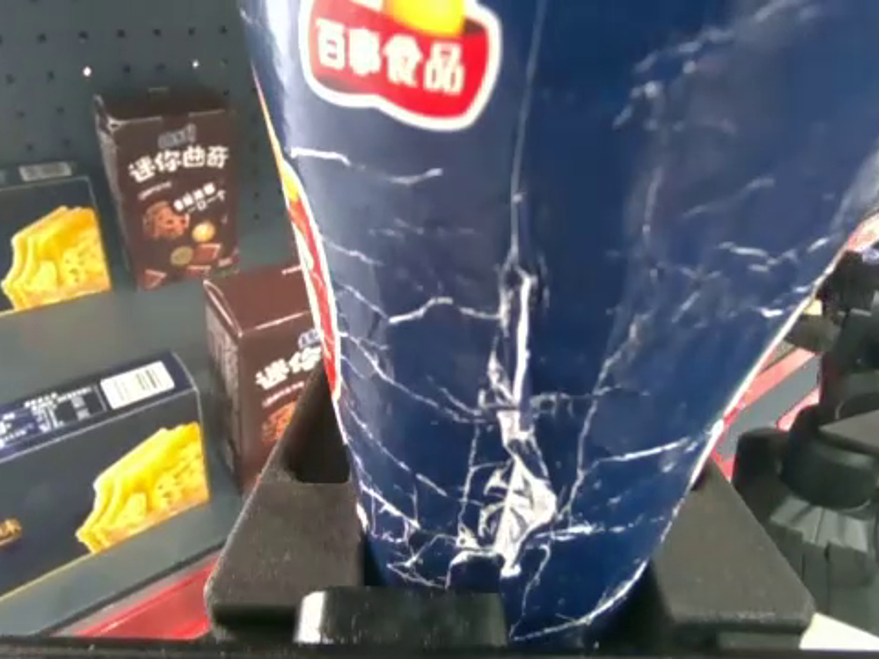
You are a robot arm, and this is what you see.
Would you mind estimating how wide the brown biscuit box located at (x=163, y=127) is? No need to be exact. 9 centimetres
How long is the brown biscuit box located at (x=163, y=127) at its longest point? No need to be exact. 15 centimetres
